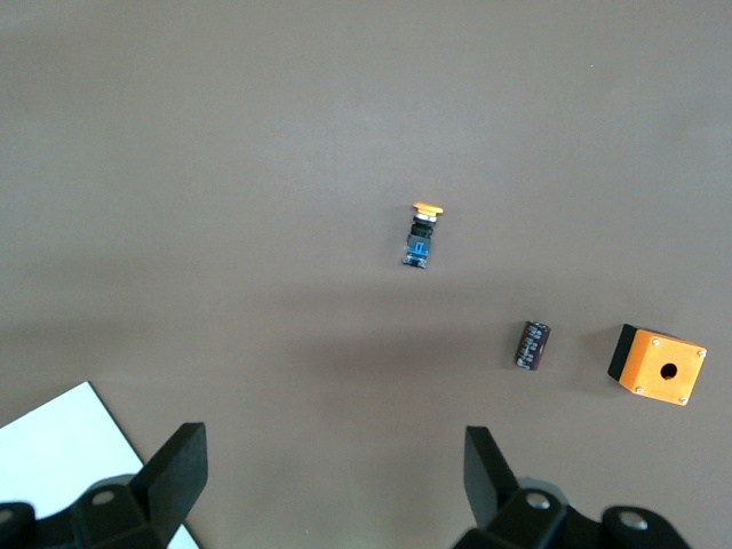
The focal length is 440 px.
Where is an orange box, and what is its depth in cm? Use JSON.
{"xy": [657, 365], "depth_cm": 54.5}
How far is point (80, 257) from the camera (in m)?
0.61
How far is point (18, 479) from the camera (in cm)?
49.3
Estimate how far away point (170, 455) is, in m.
0.13
